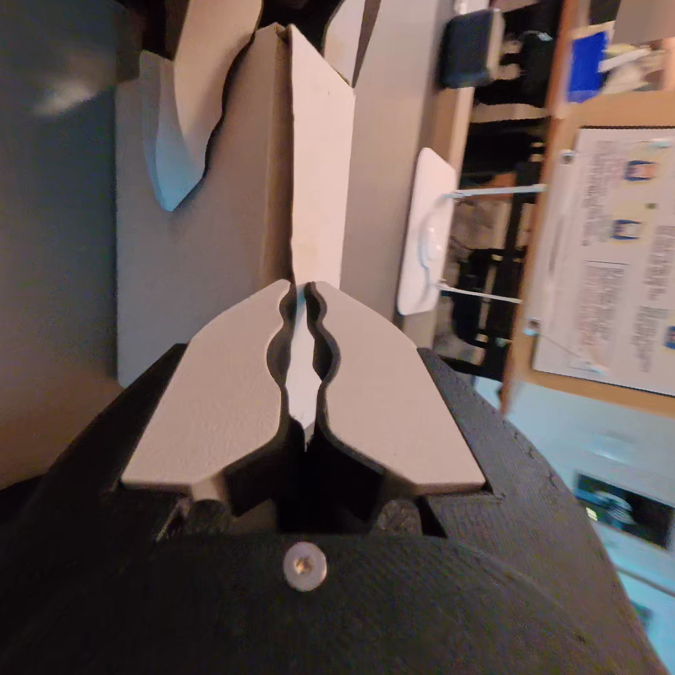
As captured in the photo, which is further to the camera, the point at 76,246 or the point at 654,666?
the point at 76,246

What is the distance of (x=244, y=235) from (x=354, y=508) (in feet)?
0.328

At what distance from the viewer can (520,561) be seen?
0.196 ft

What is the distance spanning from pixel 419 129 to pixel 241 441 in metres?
0.501

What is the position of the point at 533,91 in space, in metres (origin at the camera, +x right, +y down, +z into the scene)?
(0.799, -1.034, 1.565)

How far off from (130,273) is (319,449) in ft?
0.495

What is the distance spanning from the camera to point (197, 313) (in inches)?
6.13

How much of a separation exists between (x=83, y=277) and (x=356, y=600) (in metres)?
0.192

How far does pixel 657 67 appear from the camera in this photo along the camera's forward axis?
198.5cm

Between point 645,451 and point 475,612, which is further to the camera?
point 645,451

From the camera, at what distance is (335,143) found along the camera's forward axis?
150 millimetres

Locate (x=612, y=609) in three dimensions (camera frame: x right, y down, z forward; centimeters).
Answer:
(3.6, 3.6, 5.6)

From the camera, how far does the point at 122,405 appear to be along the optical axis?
75 millimetres

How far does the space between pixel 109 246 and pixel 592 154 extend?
0.504m

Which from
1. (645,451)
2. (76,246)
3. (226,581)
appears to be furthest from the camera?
(645,451)

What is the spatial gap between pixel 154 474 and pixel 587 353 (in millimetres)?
520

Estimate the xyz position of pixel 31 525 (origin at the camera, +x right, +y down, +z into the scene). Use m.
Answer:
(-0.048, 0.029, 0.056)

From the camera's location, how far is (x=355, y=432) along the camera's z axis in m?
0.075

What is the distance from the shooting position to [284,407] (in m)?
0.079

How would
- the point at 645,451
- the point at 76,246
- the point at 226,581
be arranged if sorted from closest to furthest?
1. the point at 226,581
2. the point at 76,246
3. the point at 645,451

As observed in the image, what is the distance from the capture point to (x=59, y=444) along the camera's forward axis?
7.31 inches

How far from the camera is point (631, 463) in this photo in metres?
4.086
